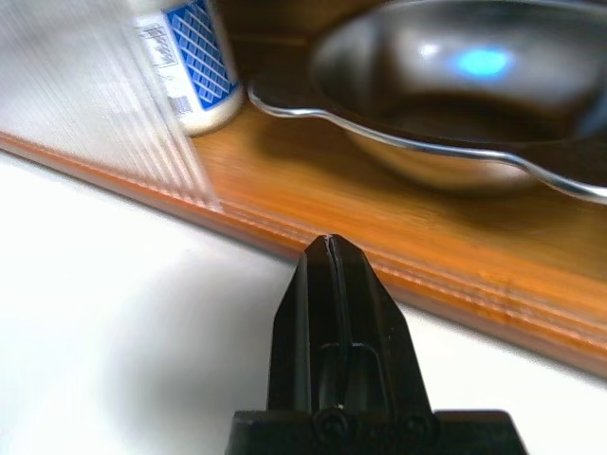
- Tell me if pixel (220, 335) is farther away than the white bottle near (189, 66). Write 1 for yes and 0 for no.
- 0
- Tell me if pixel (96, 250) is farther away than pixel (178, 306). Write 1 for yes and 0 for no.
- 1
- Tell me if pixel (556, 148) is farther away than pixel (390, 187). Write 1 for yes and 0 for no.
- 0
